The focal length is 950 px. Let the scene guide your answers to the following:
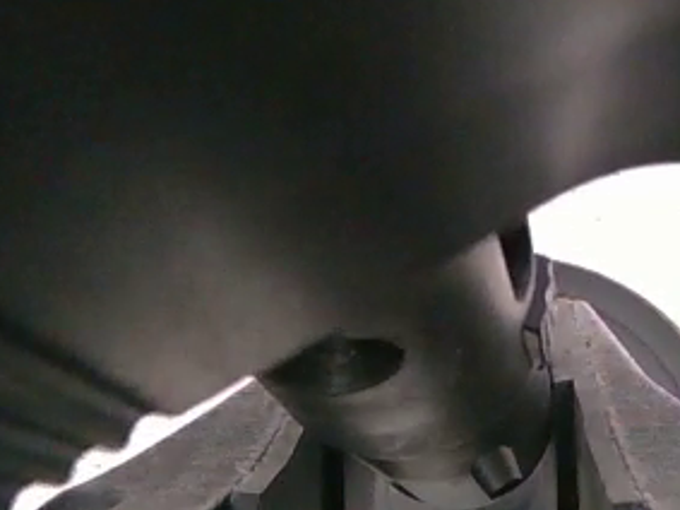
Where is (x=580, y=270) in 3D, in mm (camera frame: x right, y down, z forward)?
(60, 4, 229)

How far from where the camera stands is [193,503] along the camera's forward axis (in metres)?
0.08

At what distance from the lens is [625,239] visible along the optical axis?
0.24m

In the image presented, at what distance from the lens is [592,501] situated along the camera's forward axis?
0.312ft

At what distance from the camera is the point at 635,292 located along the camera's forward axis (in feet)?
0.74

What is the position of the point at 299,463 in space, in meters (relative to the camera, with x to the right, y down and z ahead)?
(-0.004, 0.021, 0.097)

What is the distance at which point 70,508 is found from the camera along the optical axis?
78mm

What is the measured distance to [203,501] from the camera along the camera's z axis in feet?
0.26

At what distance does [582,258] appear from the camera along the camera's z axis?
23.7 centimetres

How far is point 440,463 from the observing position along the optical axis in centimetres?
9.8

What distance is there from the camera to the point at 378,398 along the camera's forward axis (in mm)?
77
